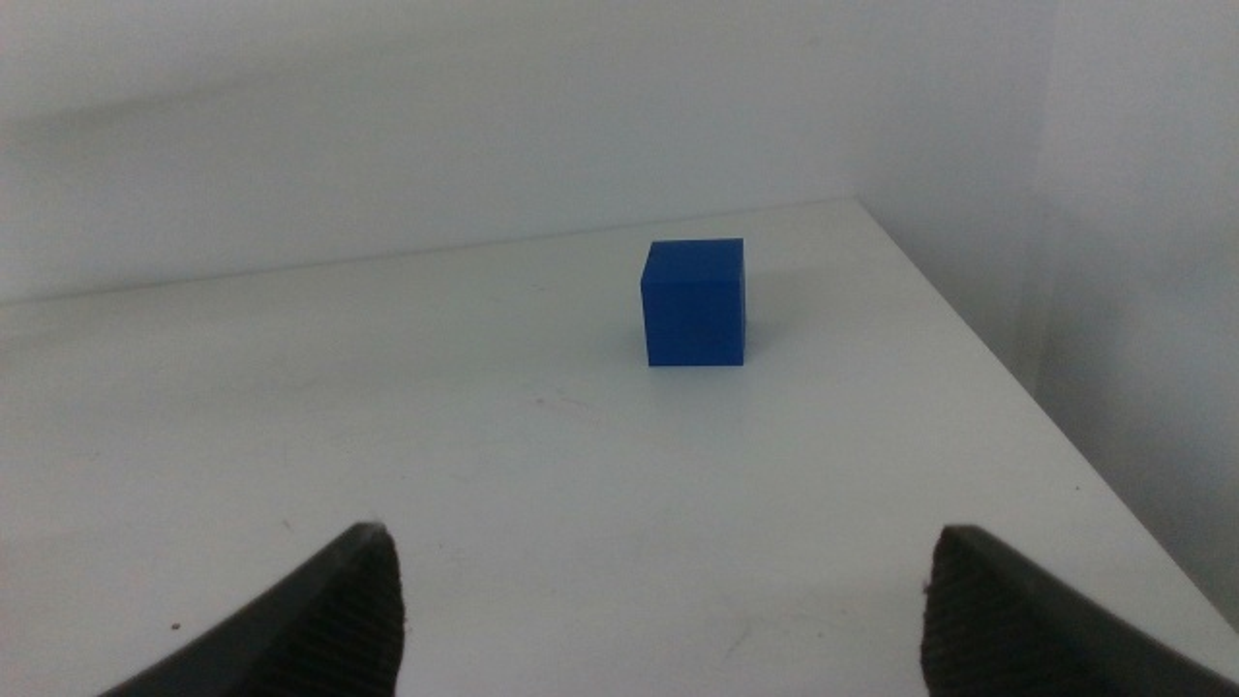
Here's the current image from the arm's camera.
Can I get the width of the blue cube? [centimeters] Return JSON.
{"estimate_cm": 5.0}

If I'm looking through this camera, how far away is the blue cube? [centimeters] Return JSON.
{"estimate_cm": 43.1}

